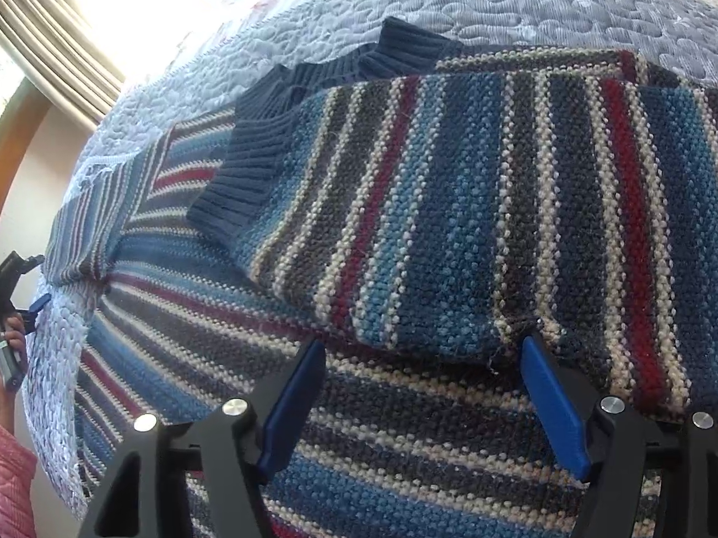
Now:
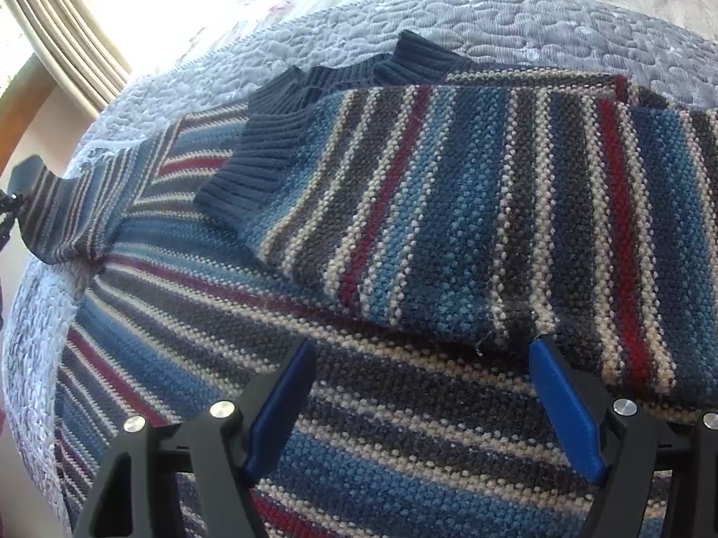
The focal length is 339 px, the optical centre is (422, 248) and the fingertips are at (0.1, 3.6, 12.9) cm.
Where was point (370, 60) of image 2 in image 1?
[355, 52]
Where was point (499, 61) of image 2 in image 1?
[493, 42]
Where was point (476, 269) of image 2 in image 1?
[476, 285]
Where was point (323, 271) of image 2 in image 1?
[313, 294]
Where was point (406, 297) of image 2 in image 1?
[402, 319]
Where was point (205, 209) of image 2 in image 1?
[197, 225]
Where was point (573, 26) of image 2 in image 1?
out of view
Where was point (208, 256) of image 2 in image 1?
[204, 275]
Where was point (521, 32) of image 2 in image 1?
[514, 8]
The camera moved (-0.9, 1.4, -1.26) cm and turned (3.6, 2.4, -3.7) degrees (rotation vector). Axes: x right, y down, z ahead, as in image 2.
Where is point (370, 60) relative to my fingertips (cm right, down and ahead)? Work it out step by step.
Same point in image 1: (355, 52)
Lens distortion: large, but it mostly cancels out here
With the camera's turn undone = (355, 52) rotated by (-3.6, -2.4, 3.7) degrees = (354, 74)
Shift in x = 354 - 370 = -16 px
Pixels from centre = 354 - 422 = -68 px
Depth = (focal length × move right - pixels from centre × move ahead) / shift = (339 × (-0.9) - (-68) × (-1.26)) / (-16) = (-305.1 - 85.68) / (-16) = -390.78 / (-16) = 24.4 cm
Right of the camera ≈ -4.3 cm
Down from the camera ≈ -15.4 cm
Offset = (right, down, depth) - fingertips = (-4.3, -15.4, 24.4) - (0.1, 3.6, 12.9) = (-4.4, -19.0, 11.5) cm
Would closing now pinch that exact spot? no
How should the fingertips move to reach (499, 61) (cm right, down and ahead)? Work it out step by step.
Same point in image 1: (493, 42)
Lens distortion: too large to triangulate
Depth ≈ 21.5 cm
Right of the camera ≈ 5.6 cm
Down from the camera ≈ -13.7 cm
Offset = (right, down, depth) - fingertips = (5.6, -13.7, 21.5) - (0.1, 3.6, 12.9) = (5.5, -17.3, 8.6) cm
Would closing now pinch that exact spot? no
